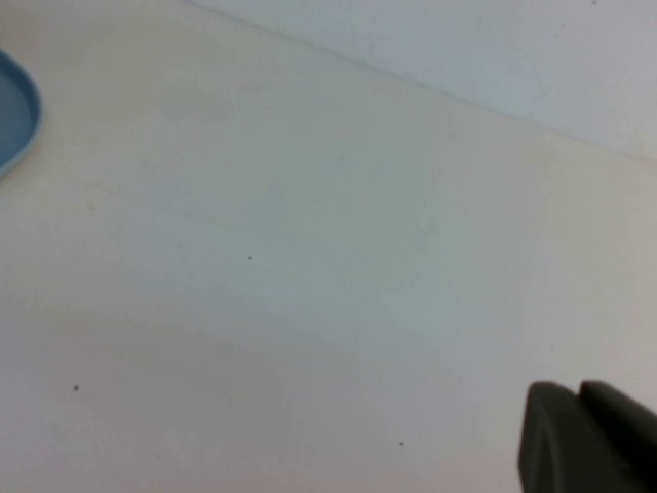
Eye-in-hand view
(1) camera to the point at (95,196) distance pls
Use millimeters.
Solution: 318
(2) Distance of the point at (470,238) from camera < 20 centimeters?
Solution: no
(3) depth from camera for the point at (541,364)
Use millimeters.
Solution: 344
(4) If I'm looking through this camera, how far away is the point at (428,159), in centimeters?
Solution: 45.9
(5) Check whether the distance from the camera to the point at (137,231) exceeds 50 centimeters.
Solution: no
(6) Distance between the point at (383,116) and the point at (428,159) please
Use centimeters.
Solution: 5.3
